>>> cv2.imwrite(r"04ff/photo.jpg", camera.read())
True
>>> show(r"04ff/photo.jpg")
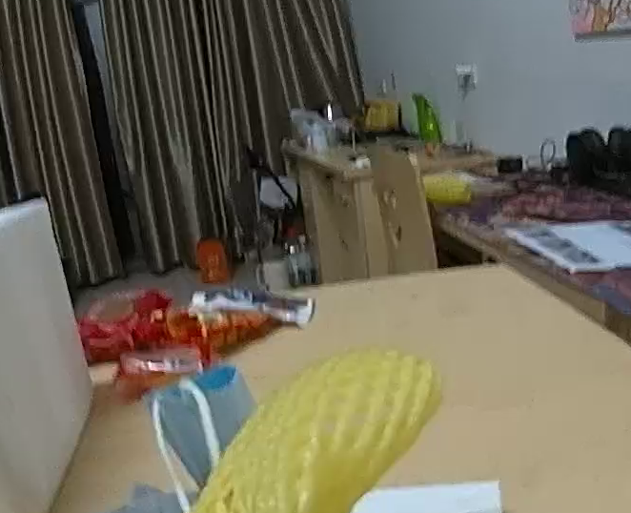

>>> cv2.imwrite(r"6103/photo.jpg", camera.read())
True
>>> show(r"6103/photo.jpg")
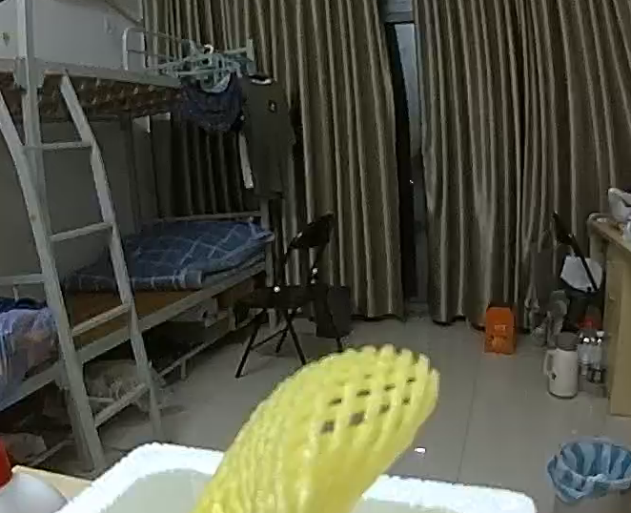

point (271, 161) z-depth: 3.5m
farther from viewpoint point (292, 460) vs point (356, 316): point (356, 316)
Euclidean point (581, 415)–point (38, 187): 2.2m
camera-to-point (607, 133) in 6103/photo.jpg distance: 3.1m
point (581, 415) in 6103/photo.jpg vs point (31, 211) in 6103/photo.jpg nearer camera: point (31, 211) in 6103/photo.jpg
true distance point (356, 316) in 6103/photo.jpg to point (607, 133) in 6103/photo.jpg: 2.0m
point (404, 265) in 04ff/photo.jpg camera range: 1.1m
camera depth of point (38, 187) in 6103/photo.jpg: 1.6m
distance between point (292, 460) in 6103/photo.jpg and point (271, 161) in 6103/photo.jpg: 3.4m
